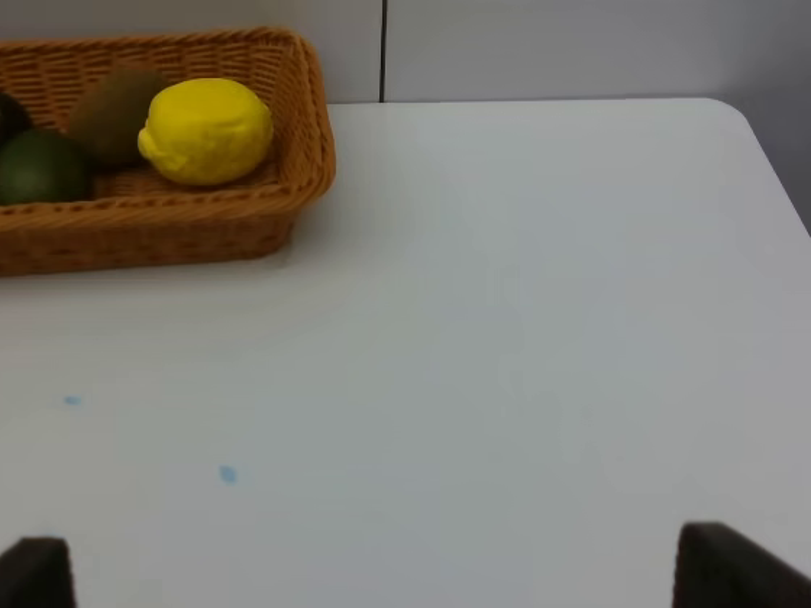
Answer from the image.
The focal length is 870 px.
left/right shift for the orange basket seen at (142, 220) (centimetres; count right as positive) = -11.5
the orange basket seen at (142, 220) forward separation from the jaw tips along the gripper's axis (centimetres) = 37.4
